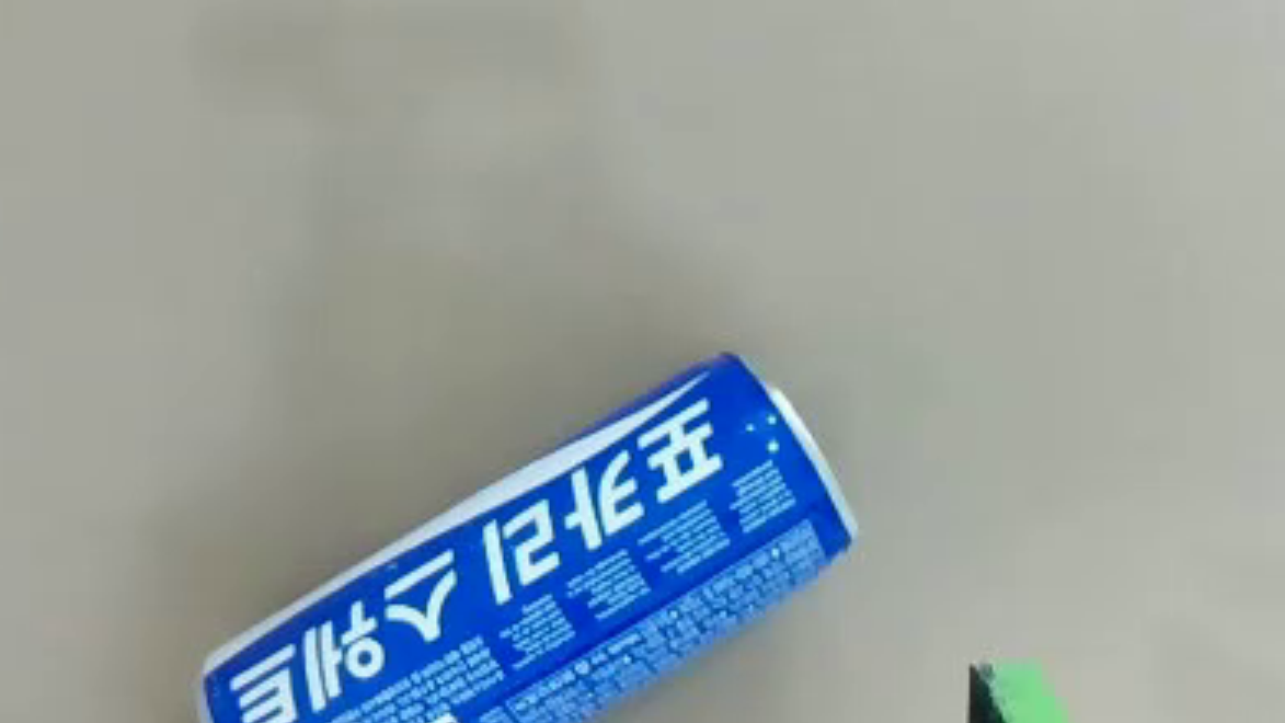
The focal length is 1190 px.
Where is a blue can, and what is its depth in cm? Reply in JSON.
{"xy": [642, 540], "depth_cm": 22.0}
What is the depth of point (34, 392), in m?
0.250
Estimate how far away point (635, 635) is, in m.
0.222
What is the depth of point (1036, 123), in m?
0.273
